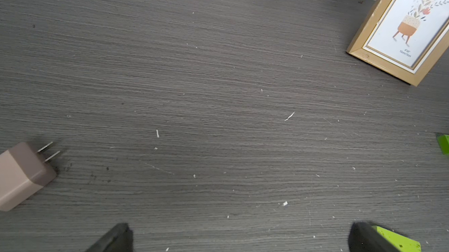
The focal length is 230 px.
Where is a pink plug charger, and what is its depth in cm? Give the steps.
Pixel: (11, 175)
Edges: (5, 150), (33, 193)
Apparent span = √((33 − 5)² + (193 − 150)²) = 51 px
Real span ≈ 4.5 cm
Depth = focal length × real span / apparent span = 230 × 4.5 / 51 = 20.3 cm
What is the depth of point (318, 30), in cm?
44.8
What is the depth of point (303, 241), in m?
0.258
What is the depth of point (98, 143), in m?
0.257
